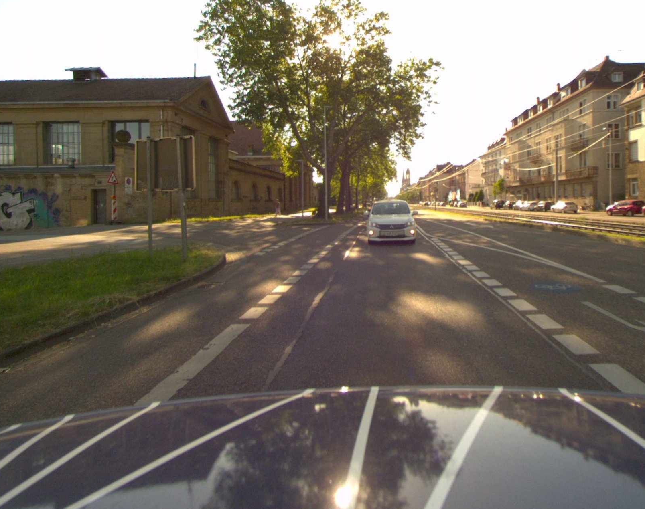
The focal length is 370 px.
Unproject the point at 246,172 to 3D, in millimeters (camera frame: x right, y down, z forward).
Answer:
(-7583, -8650, 38783)

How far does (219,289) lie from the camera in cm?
777

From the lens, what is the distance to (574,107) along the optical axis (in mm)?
43173

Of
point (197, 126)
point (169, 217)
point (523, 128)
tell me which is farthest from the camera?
point (523, 128)

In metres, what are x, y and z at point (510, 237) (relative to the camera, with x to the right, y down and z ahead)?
(7.25, -0.61, 13.07)

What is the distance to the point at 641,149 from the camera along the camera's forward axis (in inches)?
1246

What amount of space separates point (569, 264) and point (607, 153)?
45.0 m

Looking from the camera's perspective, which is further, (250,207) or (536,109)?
(536,109)

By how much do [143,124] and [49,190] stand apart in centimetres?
1115

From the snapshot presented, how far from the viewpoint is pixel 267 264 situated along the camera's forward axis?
10103mm

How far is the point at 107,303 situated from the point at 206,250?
5544mm

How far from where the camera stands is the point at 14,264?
32.2ft

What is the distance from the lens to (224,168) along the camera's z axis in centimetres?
3342

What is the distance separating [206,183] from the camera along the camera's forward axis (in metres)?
30.3

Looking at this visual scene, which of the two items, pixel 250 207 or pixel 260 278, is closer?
pixel 260 278

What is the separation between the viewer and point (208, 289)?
7.83 m

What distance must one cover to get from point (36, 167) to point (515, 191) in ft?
229

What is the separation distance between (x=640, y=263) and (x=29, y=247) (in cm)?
1662

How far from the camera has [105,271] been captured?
860 centimetres

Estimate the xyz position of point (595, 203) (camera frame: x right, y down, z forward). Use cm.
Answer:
(3399, -605, 4051)

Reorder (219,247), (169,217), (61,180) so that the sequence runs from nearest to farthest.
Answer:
(219,247) < (61,180) < (169,217)

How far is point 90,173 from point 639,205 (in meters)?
40.8

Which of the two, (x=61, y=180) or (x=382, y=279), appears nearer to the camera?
(x=382, y=279)
